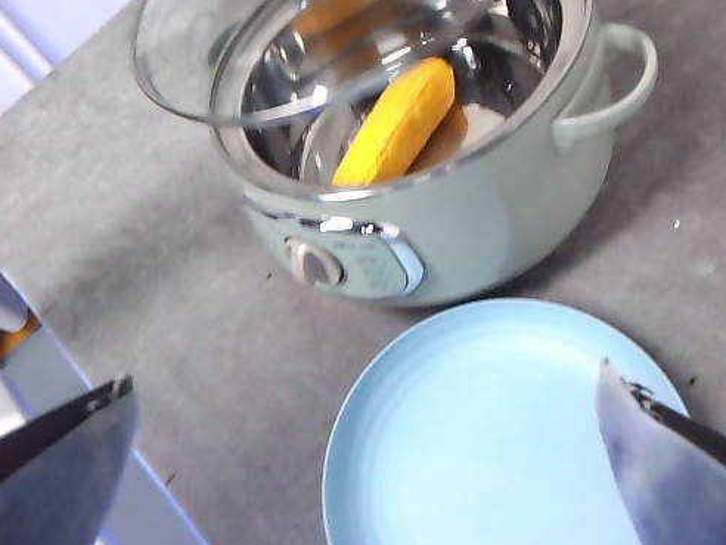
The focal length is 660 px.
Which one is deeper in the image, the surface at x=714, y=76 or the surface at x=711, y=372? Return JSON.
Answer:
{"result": "surface at x=714, y=76"}
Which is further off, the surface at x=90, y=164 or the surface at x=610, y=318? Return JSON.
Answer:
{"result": "surface at x=90, y=164"}
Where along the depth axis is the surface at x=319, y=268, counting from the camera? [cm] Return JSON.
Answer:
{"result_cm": 39.6}
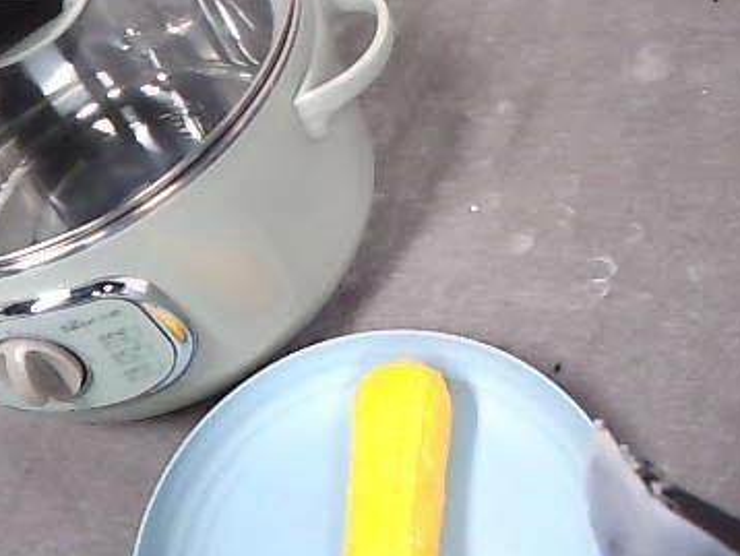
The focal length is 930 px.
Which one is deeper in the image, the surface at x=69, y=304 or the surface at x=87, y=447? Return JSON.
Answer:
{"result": "surface at x=87, y=447"}
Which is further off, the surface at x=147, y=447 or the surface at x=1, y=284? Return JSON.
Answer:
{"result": "surface at x=147, y=447"}
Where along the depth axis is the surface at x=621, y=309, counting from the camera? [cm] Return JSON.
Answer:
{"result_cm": 42.4}
